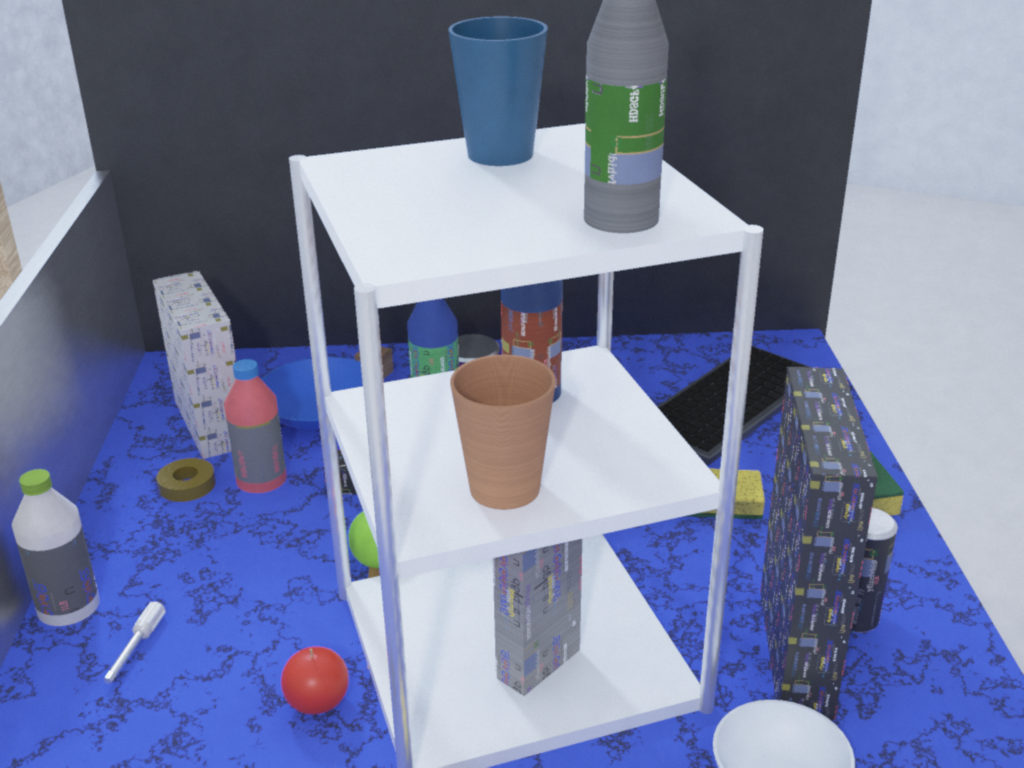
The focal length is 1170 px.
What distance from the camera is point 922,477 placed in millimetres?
2710

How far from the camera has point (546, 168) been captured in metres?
1.035

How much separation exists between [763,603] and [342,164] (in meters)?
0.660

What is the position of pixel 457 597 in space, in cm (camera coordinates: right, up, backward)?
(-6.0, -23.6, -129.7)

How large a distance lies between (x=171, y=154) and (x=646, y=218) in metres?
0.986

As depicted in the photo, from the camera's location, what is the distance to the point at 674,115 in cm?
167.9

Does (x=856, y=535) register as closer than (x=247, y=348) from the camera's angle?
Yes

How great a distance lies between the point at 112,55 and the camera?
1.598 metres

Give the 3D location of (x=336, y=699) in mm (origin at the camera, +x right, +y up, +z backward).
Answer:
(-173, -310, -1154)

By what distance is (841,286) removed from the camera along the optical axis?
3.582 m

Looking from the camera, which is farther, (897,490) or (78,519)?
(897,490)

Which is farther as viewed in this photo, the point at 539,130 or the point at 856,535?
the point at 539,130

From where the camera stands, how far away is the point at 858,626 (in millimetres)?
1255

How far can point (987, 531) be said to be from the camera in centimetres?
253.3

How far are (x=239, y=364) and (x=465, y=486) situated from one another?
0.506m

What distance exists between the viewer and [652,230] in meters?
0.912

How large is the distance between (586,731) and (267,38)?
3.328 feet
